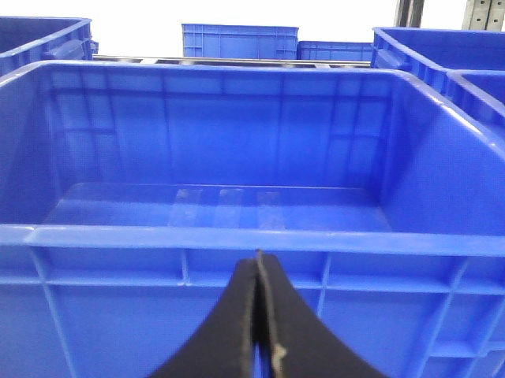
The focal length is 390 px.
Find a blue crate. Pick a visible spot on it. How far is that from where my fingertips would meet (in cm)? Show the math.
Where the fingertips would meet: pixel (257, 285), depth ~ 11.7 cm
Blue crate: pixel (209, 41), depth ~ 123.1 cm
Forward = object depth - fingertip depth = 123.1 - 11.7 = 111.4 cm
Right of the fingertips ~ -14.7 cm
Down from the fingertips ~ -47.5 cm
Total distance = sqrt(forward**2 + right**2 + down**2) = sqrt(111.4**2 + (-14.7)**2 + (-47.5)**2) = 122.0 cm
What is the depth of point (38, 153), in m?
0.419
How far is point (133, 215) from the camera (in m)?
0.446
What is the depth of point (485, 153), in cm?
27.5
